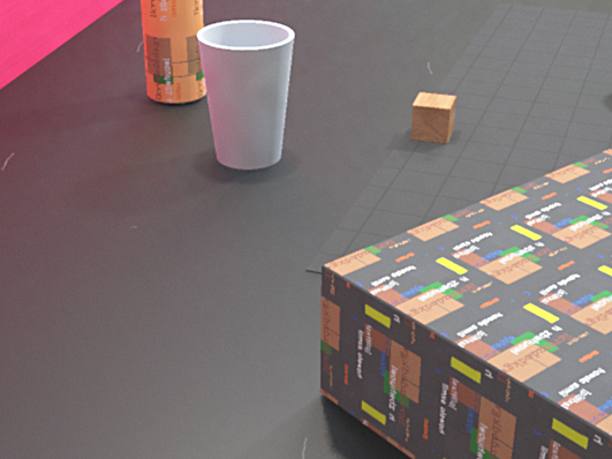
<question>Which is nearer in depth, the cup at column 247, row 89 or the spot at column 171, row 328?</question>
<answer>the spot at column 171, row 328</answer>
<question>The can at column 172, row 22 is how far from the camera?</question>
<answer>about 90 cm</answer>
<question>Depth estimate for the block at column 432, row 118, please.</question>
<answer>about 86 cm</answer>
<question>I'd like the distance from the camera to the spot at column 157, row 375.</question>
<answer>about 57 cm</answer>
<question>Would you say the spot at column 501, row 343 is behind the spot at column 182, row 54, depth-wise, from the camera's view? Answer yes or no.</question>
<answer>no</answer>
<question>Tell me the distance from the viewpoint to the spot at column 238, row 106.</question>
<answer>about 79 cm</answer>
